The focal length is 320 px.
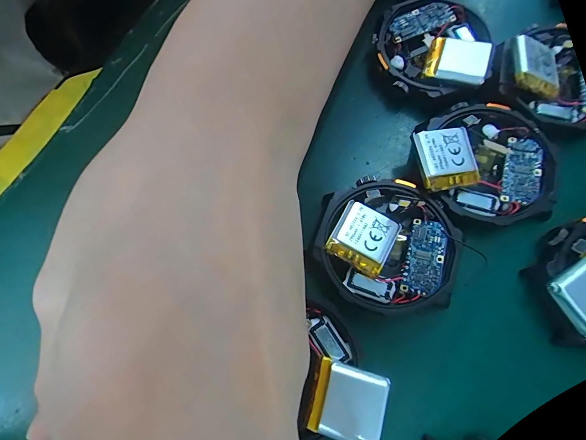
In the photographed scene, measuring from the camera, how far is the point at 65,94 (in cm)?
15.4

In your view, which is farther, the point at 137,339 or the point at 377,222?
the point at 377,222

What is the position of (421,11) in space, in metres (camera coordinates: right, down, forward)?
(0.058, -0.094, 0.145)

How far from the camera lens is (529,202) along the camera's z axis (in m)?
0.117

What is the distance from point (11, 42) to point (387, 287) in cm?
26.2

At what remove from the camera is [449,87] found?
0.132 metres

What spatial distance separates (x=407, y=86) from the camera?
13.4 cm

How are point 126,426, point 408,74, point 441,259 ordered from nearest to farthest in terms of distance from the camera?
point 126,426
point 441,259
point 408,74

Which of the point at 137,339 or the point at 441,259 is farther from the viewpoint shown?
the point at 441,259

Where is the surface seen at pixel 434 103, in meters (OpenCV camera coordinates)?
(0.060, -0.049, 0.135)

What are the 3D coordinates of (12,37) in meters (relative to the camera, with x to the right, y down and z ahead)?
(-0.173, -0.112, 0.197)

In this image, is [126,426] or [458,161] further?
[458,161]

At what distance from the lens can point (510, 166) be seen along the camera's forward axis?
0.405 ft

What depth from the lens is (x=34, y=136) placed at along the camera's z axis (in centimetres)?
14.9

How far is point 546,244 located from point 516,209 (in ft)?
0.055

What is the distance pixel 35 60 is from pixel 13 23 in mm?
22

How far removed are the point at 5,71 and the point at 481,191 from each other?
285mm

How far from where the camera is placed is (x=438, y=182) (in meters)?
0.117

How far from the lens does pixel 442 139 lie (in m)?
0.118

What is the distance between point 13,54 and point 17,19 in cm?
2.2

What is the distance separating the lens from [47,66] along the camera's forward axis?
21.2cm

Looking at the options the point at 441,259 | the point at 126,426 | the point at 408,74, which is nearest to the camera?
the point at 126,426

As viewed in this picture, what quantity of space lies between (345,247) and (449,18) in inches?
4.58
